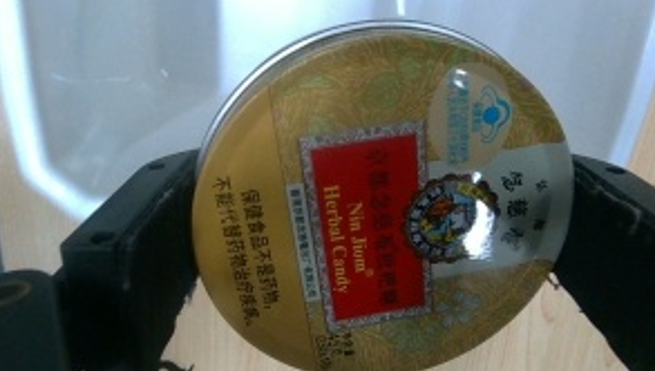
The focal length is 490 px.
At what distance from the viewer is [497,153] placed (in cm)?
7.1

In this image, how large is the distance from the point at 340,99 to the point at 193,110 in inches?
7.72

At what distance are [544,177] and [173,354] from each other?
28.5cm

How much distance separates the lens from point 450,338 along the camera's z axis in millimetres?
85

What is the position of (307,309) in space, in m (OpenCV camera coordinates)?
(-0.003, 0.020, 0.079)

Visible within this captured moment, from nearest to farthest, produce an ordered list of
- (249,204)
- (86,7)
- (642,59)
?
1. (249,204)
2. (86,7)
3. (642,59)

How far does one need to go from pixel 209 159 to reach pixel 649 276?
65 mm

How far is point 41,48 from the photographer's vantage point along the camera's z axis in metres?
0.222

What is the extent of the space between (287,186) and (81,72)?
0.203 m

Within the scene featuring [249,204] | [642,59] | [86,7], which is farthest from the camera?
[642,59]

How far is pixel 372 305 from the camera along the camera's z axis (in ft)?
0.263

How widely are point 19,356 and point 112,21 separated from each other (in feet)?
0.680

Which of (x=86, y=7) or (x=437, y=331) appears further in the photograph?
(x=86, y=7)

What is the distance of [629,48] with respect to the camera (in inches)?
10.79

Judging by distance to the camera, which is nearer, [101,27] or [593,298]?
[593,298]

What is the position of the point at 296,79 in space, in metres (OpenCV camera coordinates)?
(-0.004, -0.014, 0.064)

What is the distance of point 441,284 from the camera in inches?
3.13

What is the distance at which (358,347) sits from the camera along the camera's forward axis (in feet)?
0.274

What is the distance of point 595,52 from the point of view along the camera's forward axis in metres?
0.272

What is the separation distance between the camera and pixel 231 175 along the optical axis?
2.71 inches

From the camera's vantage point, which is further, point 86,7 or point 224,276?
point 86,7

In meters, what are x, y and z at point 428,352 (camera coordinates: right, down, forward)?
(0.017, 0.029, 0.085)
